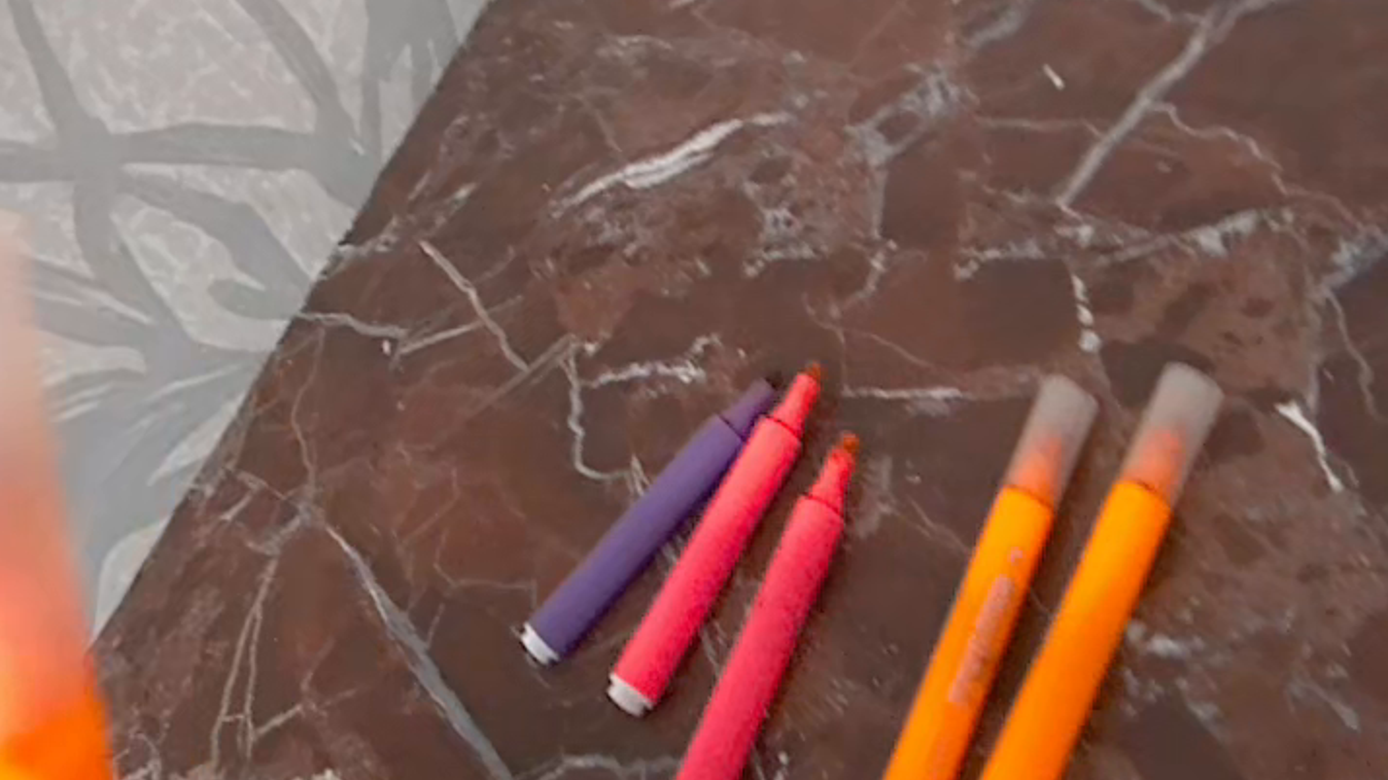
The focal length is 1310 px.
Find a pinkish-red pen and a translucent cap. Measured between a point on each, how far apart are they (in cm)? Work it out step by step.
Pinkish-red pen: at (743, 496), depth ≈ 42.5 cm
Translucent cap: at (1184, 399), depth ≈ 34.9 cm
Difference in the image plane ≈ 11.2 cm
Depth difference = 42.5 - 34.9 = 7.6 cm
Distance = √(difference in the image plane² + depth difference²) = √(11.2² + 7.6²) = 13.5 cm
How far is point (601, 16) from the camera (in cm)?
69.9
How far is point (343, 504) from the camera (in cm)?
58.4
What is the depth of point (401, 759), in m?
0.468
